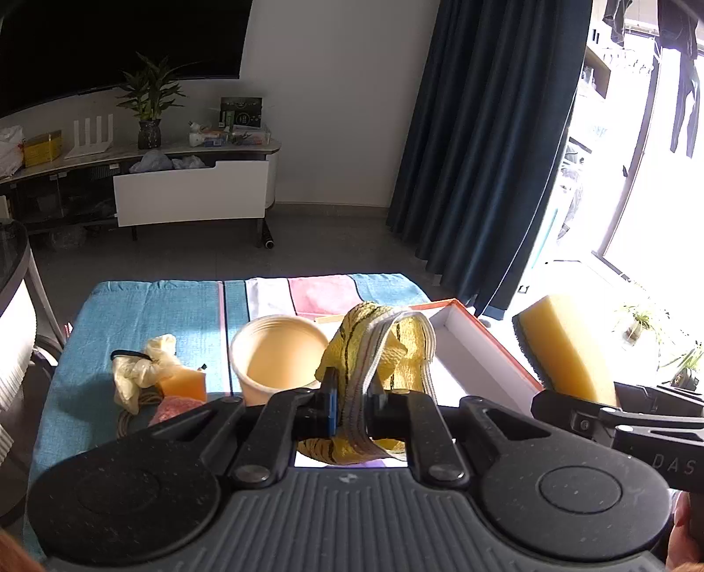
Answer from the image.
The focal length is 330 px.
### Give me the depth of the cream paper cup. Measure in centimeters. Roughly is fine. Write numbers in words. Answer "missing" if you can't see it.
Twenty-nine centimetres

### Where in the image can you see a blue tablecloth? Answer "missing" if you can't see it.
(132, 317)

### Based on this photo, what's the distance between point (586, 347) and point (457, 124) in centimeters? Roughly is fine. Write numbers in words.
One hundred thirty centimetres

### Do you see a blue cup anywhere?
No

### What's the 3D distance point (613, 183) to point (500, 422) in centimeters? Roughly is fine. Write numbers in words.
Two hundred sixty-seven centimetres

